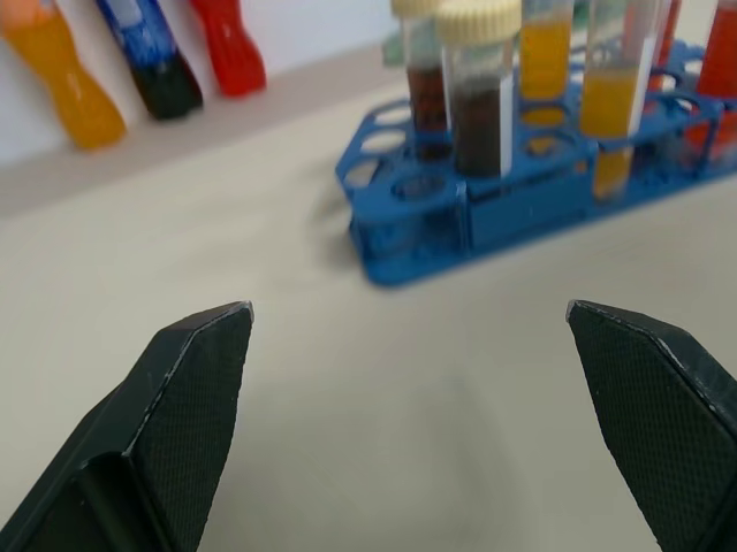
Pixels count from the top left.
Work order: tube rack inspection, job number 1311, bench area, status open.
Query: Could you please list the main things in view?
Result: A blue rack holding tubes of coloured liquid, some bottles lying behind it, a pale table and two dark gripper fingers.
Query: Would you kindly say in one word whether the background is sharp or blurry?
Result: Blurry
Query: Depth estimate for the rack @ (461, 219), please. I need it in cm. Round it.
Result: The depth at the rack @ (461, 219) is 22 cm.
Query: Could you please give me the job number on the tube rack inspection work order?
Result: Job number 1311
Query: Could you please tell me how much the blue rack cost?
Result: The photo can't show its price.
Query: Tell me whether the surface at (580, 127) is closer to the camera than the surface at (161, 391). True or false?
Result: false
